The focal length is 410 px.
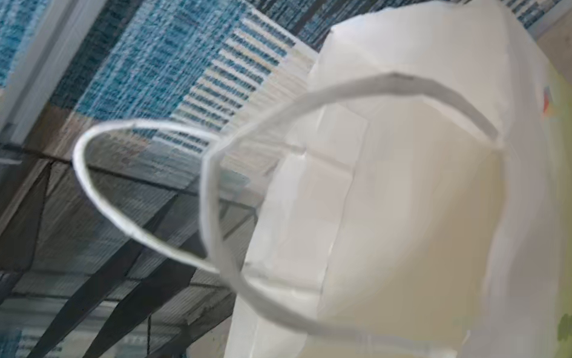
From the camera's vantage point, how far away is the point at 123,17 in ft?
1.376

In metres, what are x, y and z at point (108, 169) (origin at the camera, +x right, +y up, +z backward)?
(-0.216, 0.014, -0.575)

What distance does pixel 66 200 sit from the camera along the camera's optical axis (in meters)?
0.608

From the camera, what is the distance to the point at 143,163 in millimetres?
575

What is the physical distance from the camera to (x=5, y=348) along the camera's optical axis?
0.762 m

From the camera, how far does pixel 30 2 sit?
397 mm

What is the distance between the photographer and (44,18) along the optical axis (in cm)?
35.9

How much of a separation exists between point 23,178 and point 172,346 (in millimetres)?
278

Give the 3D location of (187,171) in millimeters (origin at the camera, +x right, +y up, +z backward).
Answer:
(-127, 11, -597)

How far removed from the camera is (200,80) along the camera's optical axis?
1.585ft

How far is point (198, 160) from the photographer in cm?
58.2

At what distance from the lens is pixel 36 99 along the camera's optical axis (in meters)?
0.410

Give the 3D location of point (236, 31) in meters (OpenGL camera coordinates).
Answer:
(-0.048, 0.146, -0.439)
